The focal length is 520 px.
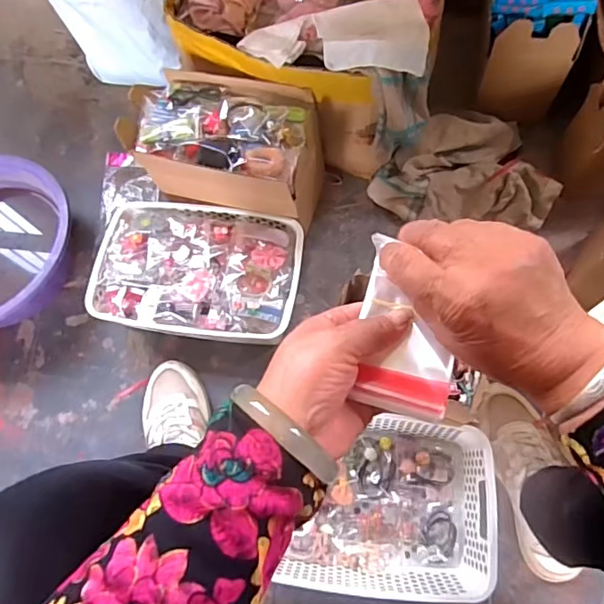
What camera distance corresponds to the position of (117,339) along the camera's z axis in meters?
0.84

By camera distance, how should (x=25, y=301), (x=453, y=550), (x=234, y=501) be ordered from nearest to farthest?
(x=234, y=501) < (x=453, y=550) < (x=25, y=301)

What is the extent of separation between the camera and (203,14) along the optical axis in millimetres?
715

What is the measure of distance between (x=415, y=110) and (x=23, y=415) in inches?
29.38

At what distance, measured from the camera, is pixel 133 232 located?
30.76 inches

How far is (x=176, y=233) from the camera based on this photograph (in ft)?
2.62

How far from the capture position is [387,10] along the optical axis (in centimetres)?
65.5

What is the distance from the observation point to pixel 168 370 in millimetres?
781

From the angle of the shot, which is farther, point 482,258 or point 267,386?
point 267,386

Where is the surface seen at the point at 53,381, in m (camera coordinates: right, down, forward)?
(-0.384, 0.121, 0.833)

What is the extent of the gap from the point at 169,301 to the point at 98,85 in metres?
0.56

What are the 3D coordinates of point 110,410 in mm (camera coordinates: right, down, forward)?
(-285, 159, 804)

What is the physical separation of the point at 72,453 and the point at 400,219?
618 mm

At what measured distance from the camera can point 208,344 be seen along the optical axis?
2.733 ft

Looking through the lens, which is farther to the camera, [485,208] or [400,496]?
[485,208]

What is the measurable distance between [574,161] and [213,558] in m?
0.80

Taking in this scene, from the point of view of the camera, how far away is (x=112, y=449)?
788 millimetres

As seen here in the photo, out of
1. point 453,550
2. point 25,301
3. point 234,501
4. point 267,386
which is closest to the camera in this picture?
point 234,501

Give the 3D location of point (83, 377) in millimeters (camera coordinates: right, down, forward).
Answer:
(-336, 113, 824)

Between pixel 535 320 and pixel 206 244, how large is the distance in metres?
0.58

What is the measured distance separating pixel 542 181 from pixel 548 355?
0.63 meters

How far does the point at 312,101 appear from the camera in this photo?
70.6cm
